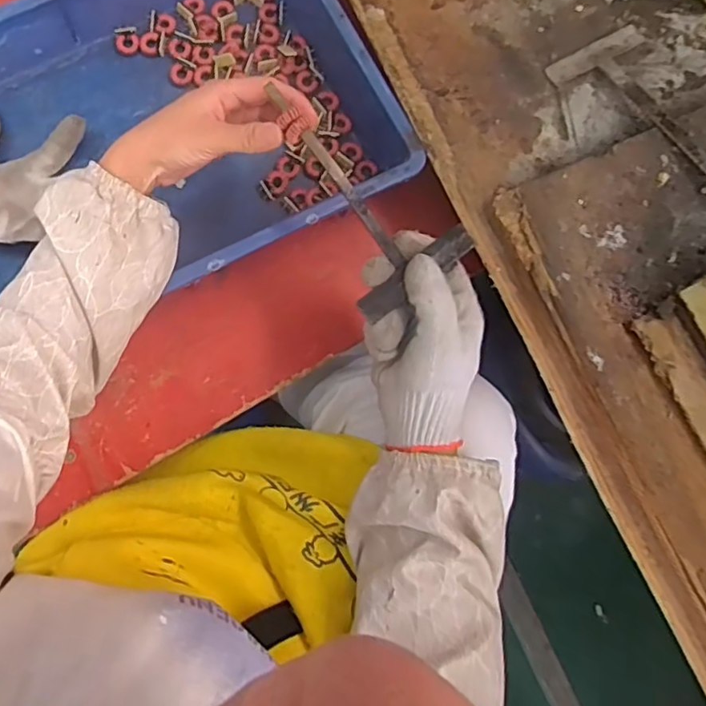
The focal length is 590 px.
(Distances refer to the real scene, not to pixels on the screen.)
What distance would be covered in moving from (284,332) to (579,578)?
1.056m

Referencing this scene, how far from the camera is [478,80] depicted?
0.496 metres

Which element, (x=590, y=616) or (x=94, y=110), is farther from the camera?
(x=590, y=616)

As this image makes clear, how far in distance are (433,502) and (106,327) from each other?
0.818 feet

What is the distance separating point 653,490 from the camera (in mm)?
478

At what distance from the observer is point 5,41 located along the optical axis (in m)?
0.445

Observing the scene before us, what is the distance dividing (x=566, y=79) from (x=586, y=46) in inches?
1.44

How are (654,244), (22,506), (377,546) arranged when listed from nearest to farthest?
(22,506) < (377,546) < (654,244)

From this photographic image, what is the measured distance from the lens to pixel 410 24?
0.487m

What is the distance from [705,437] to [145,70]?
0.554 meters

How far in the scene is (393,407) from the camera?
433 mm

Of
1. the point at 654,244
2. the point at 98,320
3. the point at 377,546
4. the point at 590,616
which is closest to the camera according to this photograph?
the point at 98,320

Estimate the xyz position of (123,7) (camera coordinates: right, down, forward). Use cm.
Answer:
(-21.6, -32.5, 48.8)

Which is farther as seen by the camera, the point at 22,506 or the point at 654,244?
the point at 654,244

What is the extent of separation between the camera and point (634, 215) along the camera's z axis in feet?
1.603

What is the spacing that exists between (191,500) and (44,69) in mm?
422

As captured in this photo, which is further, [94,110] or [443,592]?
[94,110]

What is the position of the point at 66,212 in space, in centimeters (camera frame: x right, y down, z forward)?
(-20.0, -9.7, 37.3)

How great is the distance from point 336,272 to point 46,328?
0.886 ft

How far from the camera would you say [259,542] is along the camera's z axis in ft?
1.585

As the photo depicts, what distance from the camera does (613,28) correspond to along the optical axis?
0.521 m

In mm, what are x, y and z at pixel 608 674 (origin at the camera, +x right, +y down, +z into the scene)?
(469, 600, 1329)

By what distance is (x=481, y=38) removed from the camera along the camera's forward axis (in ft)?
1.645
